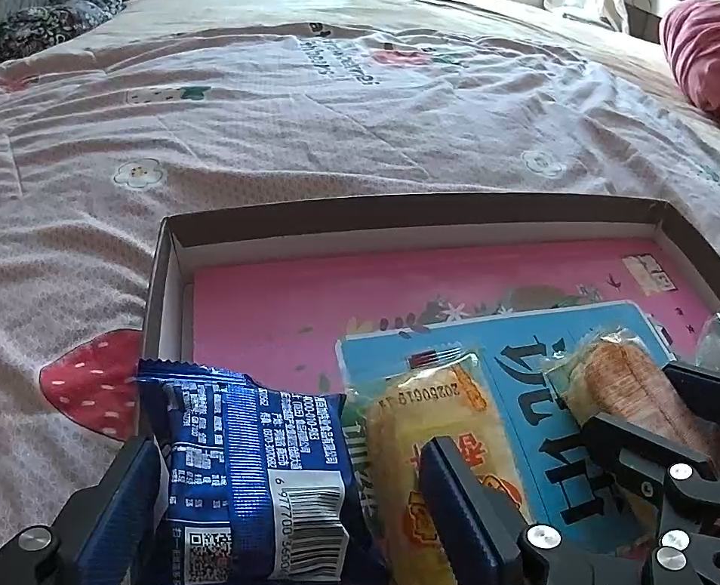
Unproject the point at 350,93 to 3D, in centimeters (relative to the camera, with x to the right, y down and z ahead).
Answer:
(-0.4, -16.3, 35.8)

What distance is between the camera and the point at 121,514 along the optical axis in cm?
7.3

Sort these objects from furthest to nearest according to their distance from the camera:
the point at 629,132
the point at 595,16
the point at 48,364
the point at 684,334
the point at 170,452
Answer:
the point at 595,16
the point at 629,132
the point at 684,334
the point at 48,364
the point at 170,452

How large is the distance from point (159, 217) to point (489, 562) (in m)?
0.226

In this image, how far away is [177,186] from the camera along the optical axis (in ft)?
0.819

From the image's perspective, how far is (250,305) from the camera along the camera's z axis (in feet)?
0.639

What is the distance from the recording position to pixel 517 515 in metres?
0.081

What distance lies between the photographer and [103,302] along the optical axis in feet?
0.624

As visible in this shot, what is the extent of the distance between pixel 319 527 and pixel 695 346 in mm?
222

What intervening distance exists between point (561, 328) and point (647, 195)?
188 mm

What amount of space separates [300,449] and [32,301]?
0.158 metres

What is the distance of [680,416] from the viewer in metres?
0.141

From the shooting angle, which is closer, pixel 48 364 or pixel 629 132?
pixel 48 364

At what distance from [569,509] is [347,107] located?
304 millimetres

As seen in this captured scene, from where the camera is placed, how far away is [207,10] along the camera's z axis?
2.555 feet

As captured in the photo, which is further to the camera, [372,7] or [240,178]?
[372,7]

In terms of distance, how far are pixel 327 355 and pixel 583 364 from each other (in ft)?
0.331

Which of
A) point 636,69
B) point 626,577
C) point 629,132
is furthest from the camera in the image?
point 636,69

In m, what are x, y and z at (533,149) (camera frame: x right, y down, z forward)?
(0.133, -0.107, 0.323)

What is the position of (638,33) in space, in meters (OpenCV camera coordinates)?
(1.657, -1.493, 2.031)

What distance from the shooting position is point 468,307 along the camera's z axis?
0.208m

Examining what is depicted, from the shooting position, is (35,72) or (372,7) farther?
(372,7)

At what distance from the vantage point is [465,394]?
0.465 ft
